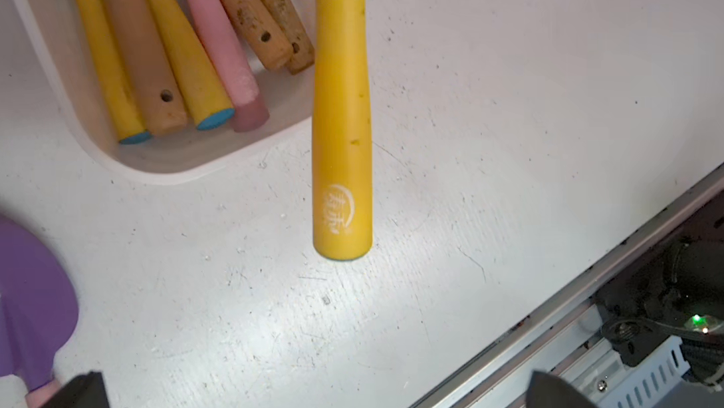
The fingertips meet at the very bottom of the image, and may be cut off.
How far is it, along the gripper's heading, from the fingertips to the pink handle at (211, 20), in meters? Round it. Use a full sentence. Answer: Counting only the direction the gripper points, the pink handle at (211, 20) is ahead of the jaw tips by 0.21m.
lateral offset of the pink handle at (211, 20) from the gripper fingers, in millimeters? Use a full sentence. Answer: The lateral shift required before the jaws line up with the pink handle at (211, 20) is 60mm to the left.
